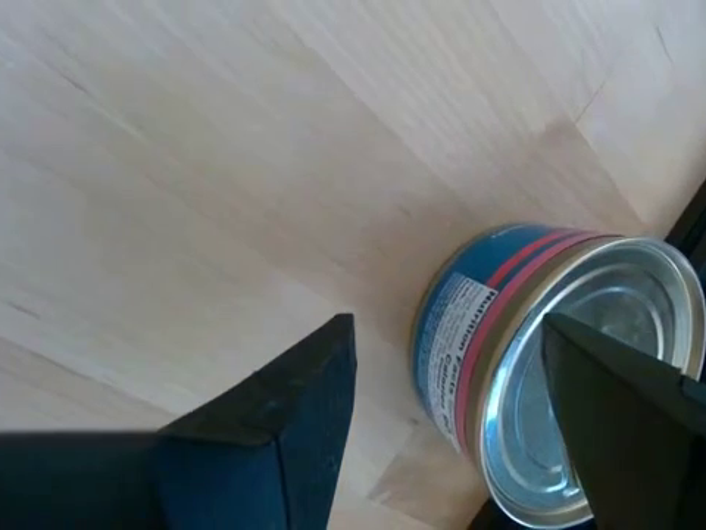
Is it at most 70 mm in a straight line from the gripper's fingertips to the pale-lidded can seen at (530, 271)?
Yes
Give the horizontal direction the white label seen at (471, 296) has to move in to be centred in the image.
Left
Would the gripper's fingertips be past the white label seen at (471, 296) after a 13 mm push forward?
No
